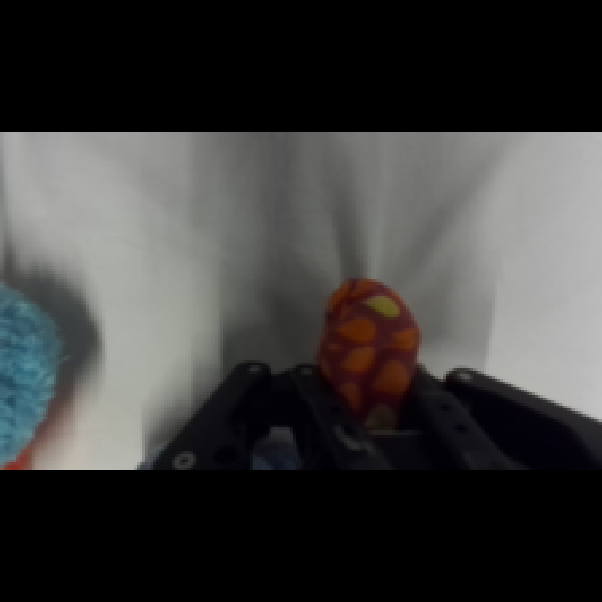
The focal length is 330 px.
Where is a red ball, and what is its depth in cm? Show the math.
Location: (366, 345)
Endpoints: (323, 341), (415, 359)
Span in pixels = √((415 − 323)² + (359 − 341)²) = 94 px
Actual span ≈ 3.2 cm
Depth = focal length × actual span ÷ span in pixels = 330 × 3.2 ÷ 94 = 11.2 cm
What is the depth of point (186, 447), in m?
0.083
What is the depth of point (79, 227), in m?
0.145
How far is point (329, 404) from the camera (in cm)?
9.4
